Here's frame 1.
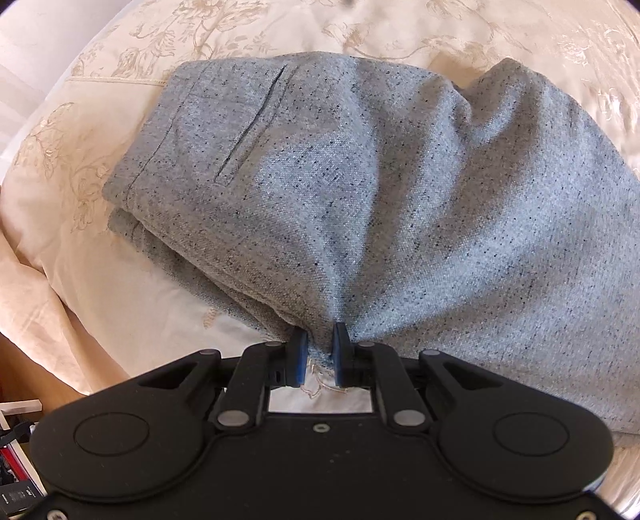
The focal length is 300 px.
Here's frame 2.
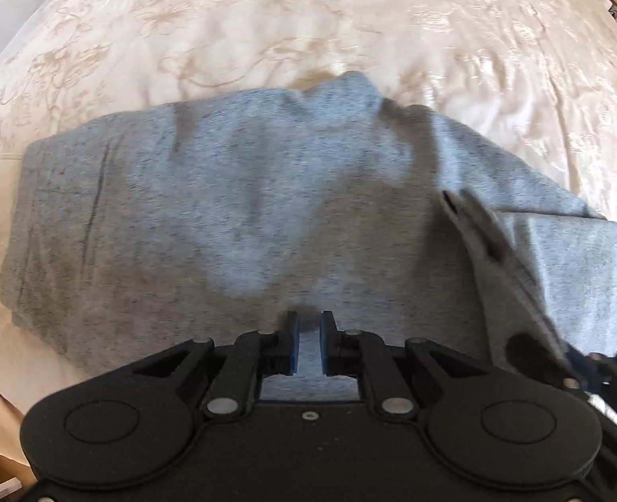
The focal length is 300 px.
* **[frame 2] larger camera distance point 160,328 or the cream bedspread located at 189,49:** the cream bedspread located at 189,49
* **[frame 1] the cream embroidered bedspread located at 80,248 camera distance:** 24.4 cm
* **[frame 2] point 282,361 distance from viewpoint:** 9.8 cm
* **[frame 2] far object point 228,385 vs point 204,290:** point 204,290
